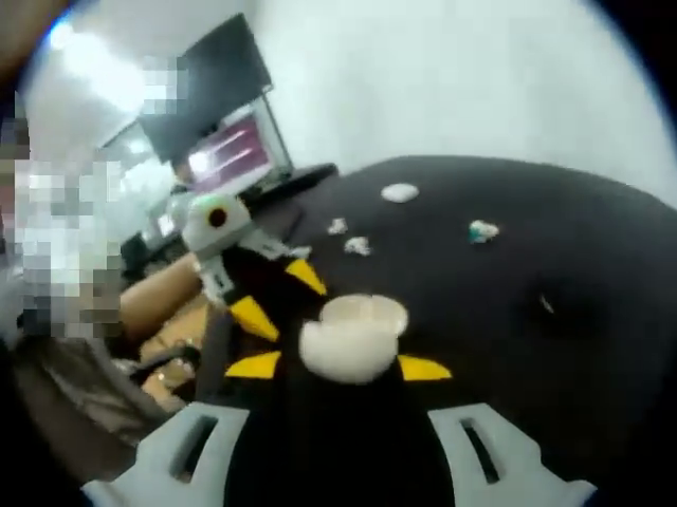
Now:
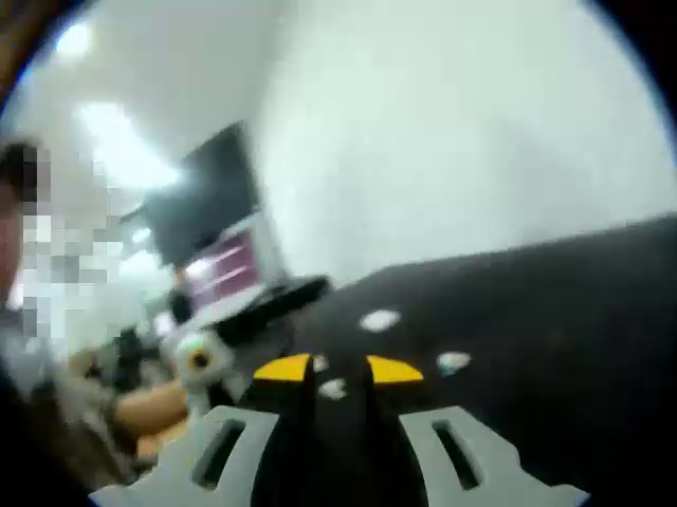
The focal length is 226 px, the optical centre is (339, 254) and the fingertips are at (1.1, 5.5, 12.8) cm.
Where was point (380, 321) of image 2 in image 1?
[400, 193]
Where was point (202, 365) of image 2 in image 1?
[217, 225]
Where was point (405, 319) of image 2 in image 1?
[427, 193]
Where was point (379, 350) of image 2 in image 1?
[402, 217]
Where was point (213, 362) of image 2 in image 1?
[229, 220]
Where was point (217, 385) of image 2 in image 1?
[233, 247]
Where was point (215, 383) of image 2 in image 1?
[230, 247]
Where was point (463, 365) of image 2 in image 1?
[492, 235]
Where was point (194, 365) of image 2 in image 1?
[208, 225]
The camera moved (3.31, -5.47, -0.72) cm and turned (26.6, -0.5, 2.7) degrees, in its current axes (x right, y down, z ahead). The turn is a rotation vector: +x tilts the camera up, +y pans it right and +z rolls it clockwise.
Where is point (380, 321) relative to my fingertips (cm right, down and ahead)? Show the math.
In image 1: (400, 193)
Lens distortion: too large to triangulate
Estimated depth ≈ 36.5 cm
Right of the camera ≈ 6.9 cm
Down from the camera ≈ 11.3 cm
From the fingertips = (right, down, depth) - fingertips = (6.9, 11.3, 36.5) - (1.1, 5.5, 12.8) = (5.8, 5.8, 23.7) cm
If I closed now, would that point be between the fingertips? no
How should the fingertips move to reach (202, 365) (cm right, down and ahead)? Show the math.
In image 1: (217, 225)
Lens distortion: too large to triangulate
Estimated depth ≈ 20.8 cm
Right of the camera ≈ -16.3 cm
Down from the camera ≈ 13.3 cm
From the fingertips = (right, down, depth) - fingertips = (-16.3, 13.3, 20.8) - (1.1, 5.5, 12.8) = (-17.4, 7.8, 8.0) cm
If I closed now, would that point be between the fingertips? no
